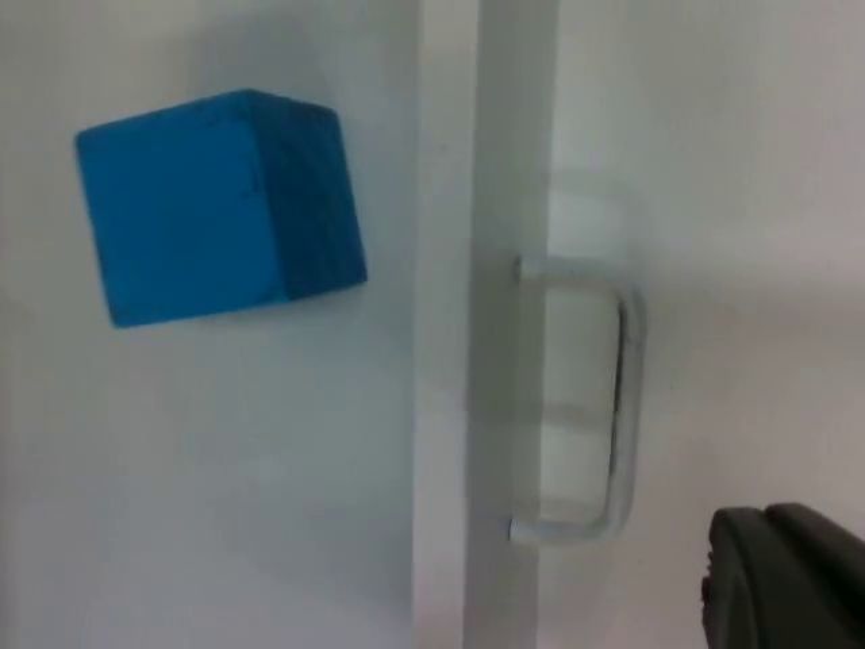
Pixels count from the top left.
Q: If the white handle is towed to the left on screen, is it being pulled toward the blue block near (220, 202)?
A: Yes
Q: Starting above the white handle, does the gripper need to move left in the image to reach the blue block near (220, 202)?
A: Yes
